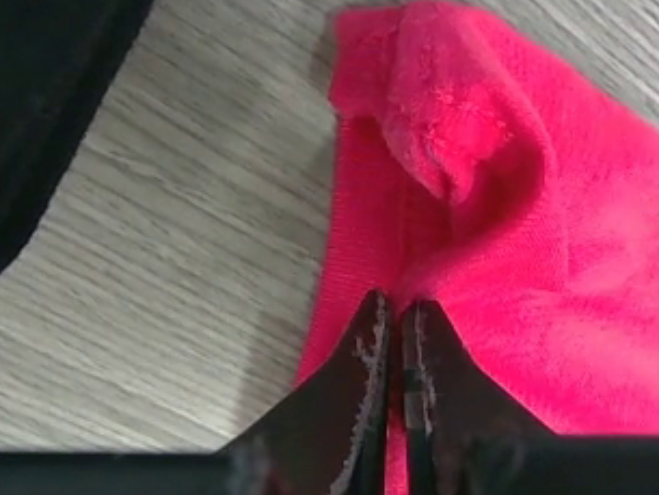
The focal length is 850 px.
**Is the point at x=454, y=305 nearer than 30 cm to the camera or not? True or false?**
true

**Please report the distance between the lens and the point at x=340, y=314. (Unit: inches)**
around 6 in

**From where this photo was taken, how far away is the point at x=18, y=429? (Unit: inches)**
around 6 in

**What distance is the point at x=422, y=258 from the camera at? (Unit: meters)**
around 0.16 m

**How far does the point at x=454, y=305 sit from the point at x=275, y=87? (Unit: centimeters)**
around 5 cm

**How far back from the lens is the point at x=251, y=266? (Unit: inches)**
around 6 in

